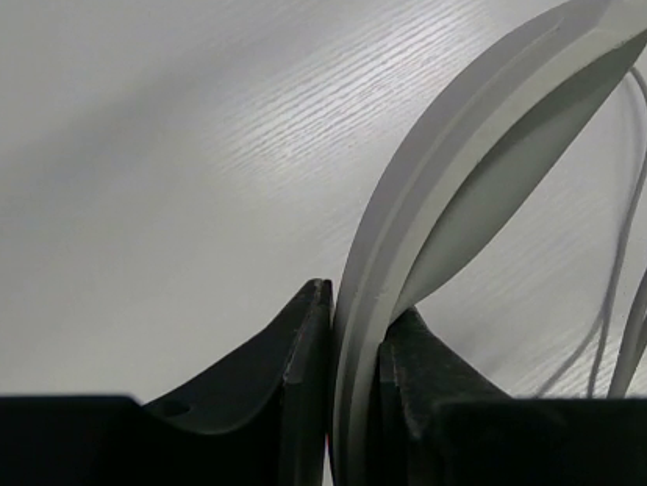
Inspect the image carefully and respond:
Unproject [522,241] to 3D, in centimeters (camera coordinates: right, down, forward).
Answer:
(12.7, -0.1, 38.0)

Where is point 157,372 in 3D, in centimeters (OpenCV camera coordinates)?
(-9.4, 7.4, 36.0)

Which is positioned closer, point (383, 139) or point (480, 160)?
point (480, 160)

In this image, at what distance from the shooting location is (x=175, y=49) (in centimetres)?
38.2

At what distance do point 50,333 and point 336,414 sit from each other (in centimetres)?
29.1

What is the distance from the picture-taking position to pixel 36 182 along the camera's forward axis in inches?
14.48

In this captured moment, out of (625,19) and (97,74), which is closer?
(625,19)

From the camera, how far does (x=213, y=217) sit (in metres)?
0.37

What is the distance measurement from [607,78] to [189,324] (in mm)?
294

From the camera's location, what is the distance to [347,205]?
376mm

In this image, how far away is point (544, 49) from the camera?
10.2 centimetres

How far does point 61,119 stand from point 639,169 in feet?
1.21

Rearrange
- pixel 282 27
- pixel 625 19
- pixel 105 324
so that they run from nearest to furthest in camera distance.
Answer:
pixel 625 19 → pixel 105 324 → pixel 282 27

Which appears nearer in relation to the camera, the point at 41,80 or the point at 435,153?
the point at 435,153

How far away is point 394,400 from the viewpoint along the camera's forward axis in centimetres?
7.8

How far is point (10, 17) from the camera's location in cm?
37.8

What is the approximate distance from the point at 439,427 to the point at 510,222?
1.197ft

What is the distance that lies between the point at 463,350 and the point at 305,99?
0.604 ft

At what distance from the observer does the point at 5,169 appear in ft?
1.21

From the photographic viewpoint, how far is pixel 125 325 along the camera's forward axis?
361 mm

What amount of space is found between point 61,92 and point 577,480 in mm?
396

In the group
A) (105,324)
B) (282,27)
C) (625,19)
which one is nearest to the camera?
(625,19)

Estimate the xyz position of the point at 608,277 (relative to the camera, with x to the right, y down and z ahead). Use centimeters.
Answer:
(18.5, 2.3, 38.1)
